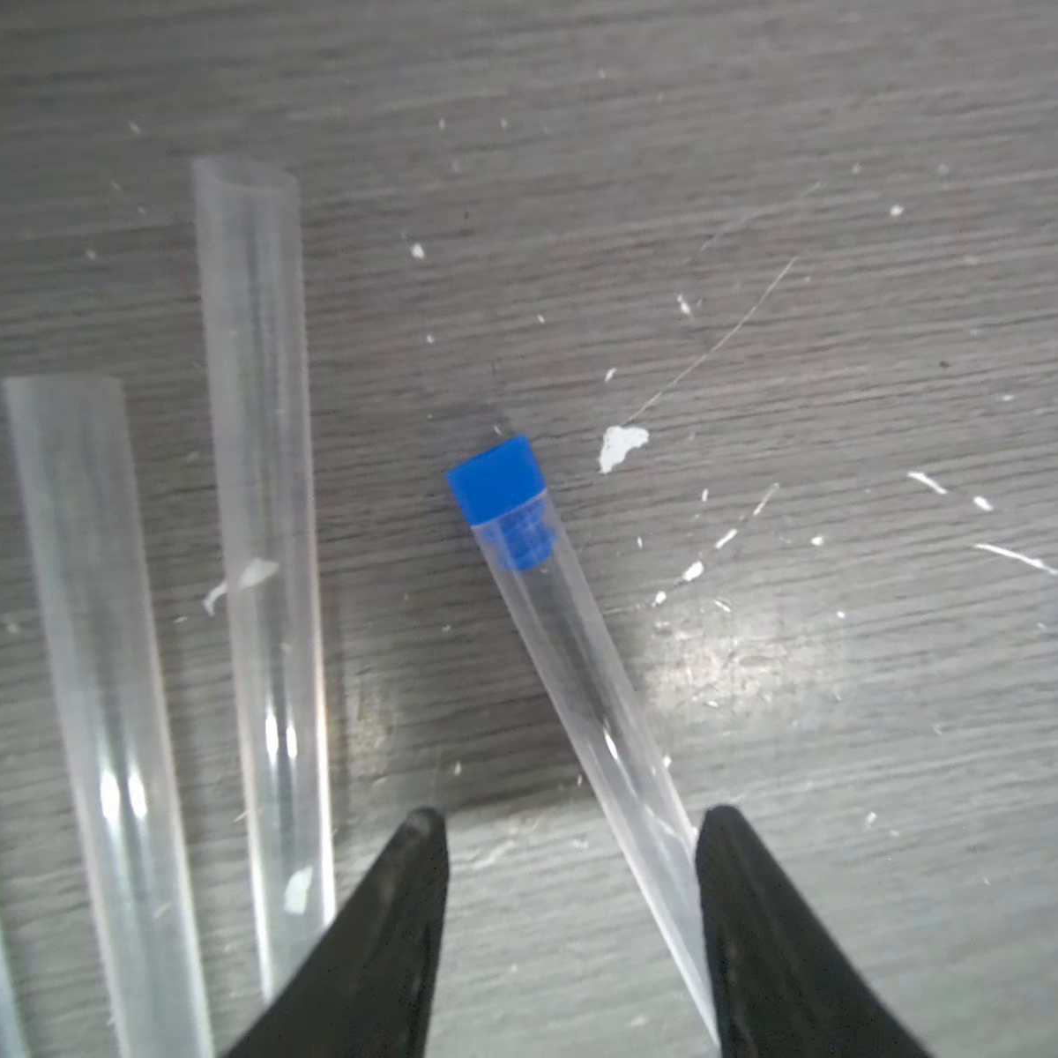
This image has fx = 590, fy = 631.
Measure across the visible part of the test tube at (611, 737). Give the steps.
Actual size ≈ 1.6 cm
Edge pixels: (576, 754), (646, 722)
Apparent size = √((646 - 576)² + (754 - 722)²) = 77 px
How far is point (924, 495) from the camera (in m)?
0.12
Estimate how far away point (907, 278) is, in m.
0.12
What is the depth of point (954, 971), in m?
0.14
